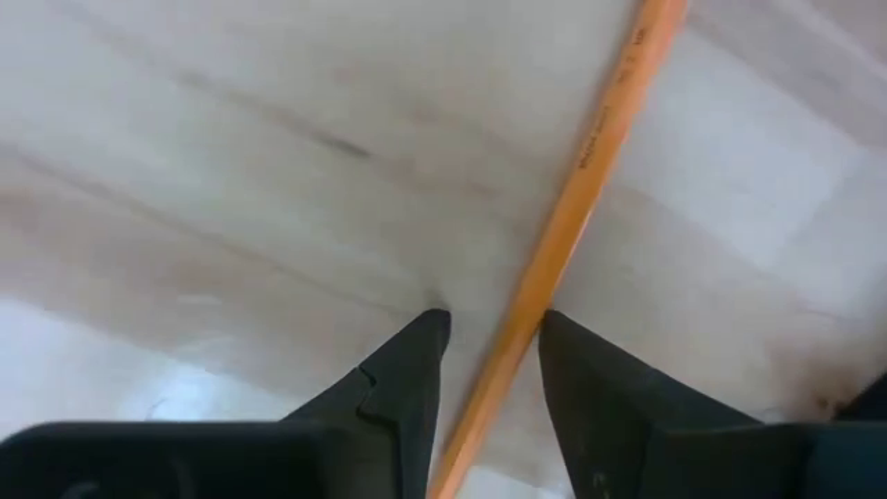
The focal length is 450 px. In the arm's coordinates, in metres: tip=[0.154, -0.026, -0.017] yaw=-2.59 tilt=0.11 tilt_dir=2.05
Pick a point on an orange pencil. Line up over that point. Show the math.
Orange pencil: at (657, 22)
Spot straight below the gripper: (486, 323)
Error right in the picture ≈ 0.029 m
Error up in the picture ≈ 0.067 m
Picture right, in the arm's axes = (cos(yaw), sin(yaw)) = (cos(-2.59), sin(-2.59)) = (-0.852, -0.524)
Picture up, in the arm's axes = (-sin(yaw), cos(yaw)) = (0.524, -0.852)
Move = error right × picture right + error up × picture up = 0.029 × (-0.852, -0.524) + 0.067 × (0.524, -0.852) = (0.010, -0.072) m
Target = tip + move = (0.154, -0.026) + (0.010, -0.072) = (0.164, -0.098) m
Distance to move = √(0.010² + (-0.072)²) = 0.073 m
Lined up already (within 0.02 m)? 0.073 ≥ 0.02, so no
